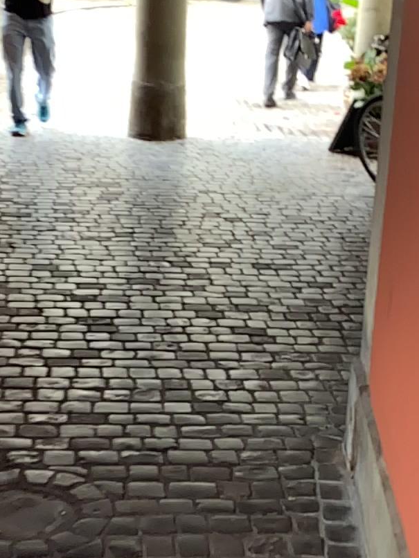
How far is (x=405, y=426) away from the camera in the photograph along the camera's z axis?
2.09m

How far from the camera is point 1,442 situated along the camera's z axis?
10.1 feet

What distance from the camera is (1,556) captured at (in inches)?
98.9

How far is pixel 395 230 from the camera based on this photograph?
2213mm

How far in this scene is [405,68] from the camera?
217 cm

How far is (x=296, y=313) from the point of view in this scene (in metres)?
4.38

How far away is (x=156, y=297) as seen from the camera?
448 centimetres

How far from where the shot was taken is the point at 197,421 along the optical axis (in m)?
3.30

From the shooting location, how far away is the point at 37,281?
4600mm
